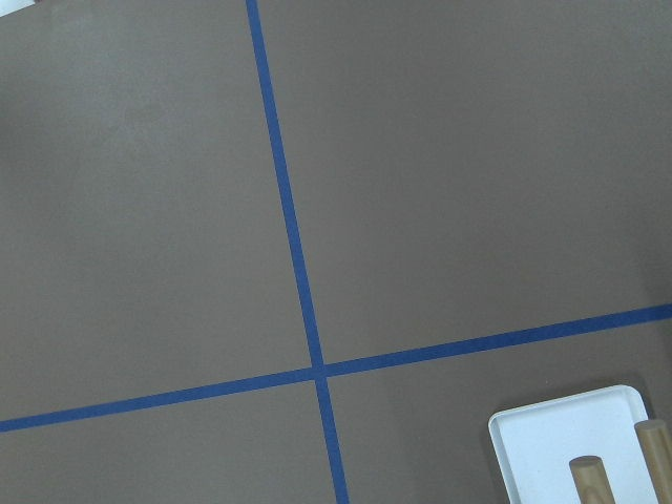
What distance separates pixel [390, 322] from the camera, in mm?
384

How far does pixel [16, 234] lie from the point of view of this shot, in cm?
46.4

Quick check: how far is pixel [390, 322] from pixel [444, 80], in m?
0.198

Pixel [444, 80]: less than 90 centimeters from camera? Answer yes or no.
yes

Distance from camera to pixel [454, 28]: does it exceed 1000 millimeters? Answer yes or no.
no

